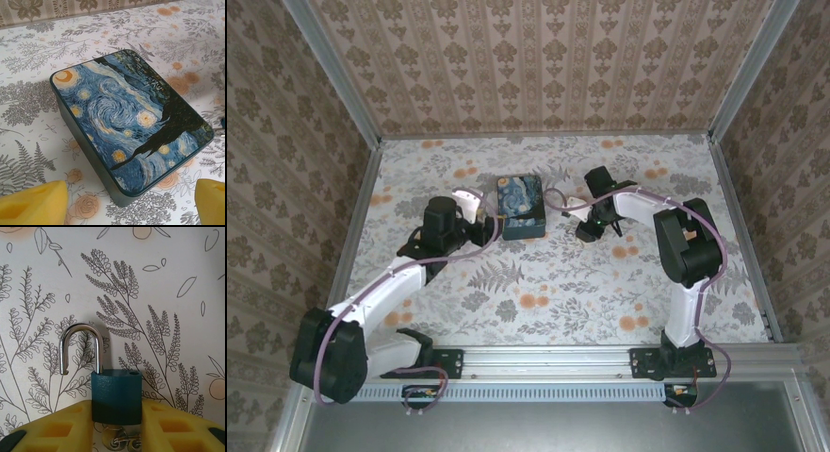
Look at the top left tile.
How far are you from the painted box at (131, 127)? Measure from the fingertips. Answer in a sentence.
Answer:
The painted box at (131, 127) sits 4.7 in from the gripper's fingertips.
